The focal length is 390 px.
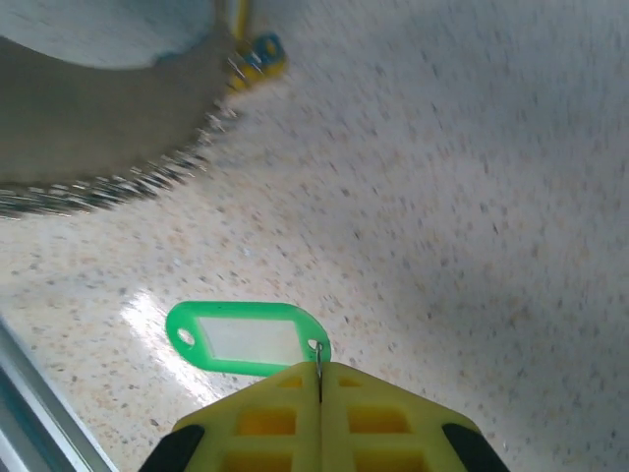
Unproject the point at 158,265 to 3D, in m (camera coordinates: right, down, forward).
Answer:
(-0.089, 0.015, 0.216)

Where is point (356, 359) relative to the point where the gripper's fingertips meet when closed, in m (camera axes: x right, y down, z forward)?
(0.018, 0.024, 0.097)

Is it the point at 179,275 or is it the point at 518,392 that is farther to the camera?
the point at 179,275

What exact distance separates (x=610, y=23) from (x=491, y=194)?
11.3 cm

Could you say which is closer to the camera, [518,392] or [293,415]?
[293,415]

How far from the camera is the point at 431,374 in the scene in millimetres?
183

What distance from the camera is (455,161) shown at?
20.1cm

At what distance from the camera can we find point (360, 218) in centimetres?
20.3

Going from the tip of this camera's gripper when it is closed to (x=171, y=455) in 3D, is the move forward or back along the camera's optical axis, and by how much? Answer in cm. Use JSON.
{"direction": "back", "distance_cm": 3.7}

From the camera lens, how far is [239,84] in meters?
0.23

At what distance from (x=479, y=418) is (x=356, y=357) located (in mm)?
62

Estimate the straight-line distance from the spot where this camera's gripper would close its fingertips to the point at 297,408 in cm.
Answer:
2.4

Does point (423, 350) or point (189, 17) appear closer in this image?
point (423, 350)

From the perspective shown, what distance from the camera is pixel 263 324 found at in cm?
9.5

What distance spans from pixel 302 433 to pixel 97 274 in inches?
7.98

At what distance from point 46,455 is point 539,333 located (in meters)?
0.26

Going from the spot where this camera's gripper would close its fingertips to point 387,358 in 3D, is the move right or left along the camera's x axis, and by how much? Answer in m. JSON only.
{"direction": "right", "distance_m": 0.034}

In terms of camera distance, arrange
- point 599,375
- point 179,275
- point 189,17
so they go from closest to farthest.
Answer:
1. point 599,375
2. point 179,275
3. point 189,17

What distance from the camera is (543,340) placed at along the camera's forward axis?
17.8 centimetres

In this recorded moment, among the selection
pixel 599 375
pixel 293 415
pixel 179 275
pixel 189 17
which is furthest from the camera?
pixel 189 17

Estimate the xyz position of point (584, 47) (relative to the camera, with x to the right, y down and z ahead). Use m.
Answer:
(0.142, -0.102, 0.202)

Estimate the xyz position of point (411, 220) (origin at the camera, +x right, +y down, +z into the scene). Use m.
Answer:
(0.049, -0.010, 0.199)

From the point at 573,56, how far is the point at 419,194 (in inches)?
4.35

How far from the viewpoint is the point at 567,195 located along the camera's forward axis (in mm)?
189

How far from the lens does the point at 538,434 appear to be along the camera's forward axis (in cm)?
17.1

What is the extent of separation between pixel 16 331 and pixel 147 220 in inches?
3.98

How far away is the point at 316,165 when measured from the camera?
0.698 ft
